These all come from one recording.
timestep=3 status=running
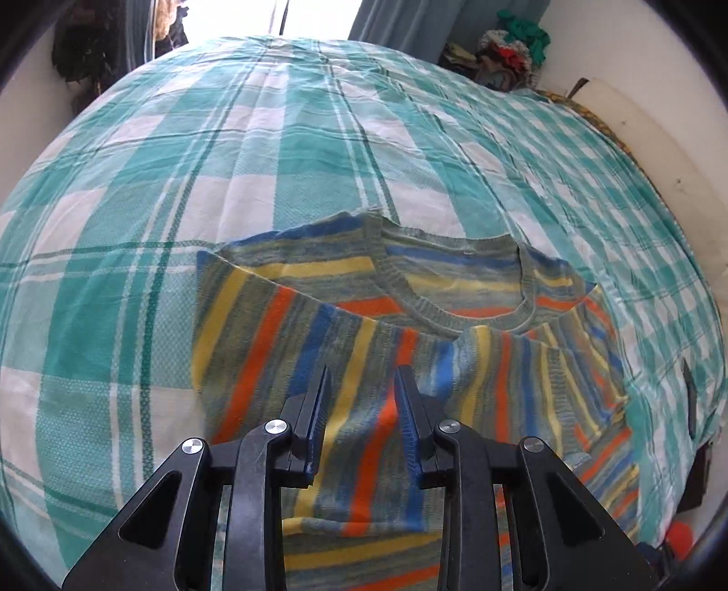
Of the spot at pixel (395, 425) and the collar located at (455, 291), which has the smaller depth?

the spot at pixel (395, 425)

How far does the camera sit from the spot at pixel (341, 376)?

around 13 centimetres

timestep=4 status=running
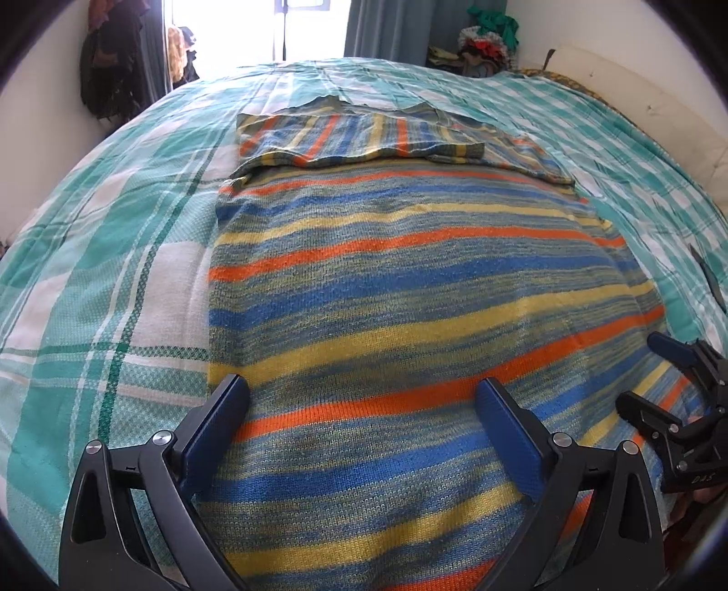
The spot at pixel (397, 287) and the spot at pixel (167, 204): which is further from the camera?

the spot at pixel (167, 204)

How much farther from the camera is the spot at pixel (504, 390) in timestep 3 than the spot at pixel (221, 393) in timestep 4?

6 centimetres

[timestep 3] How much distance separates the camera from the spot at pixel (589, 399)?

around 16 centimetres

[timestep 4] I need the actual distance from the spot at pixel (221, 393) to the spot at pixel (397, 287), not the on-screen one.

around 8 centimetres

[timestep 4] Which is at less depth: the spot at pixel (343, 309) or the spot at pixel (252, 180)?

the spot at pixel (343, 309)

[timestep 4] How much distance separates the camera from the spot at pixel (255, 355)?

around 10 centimetres

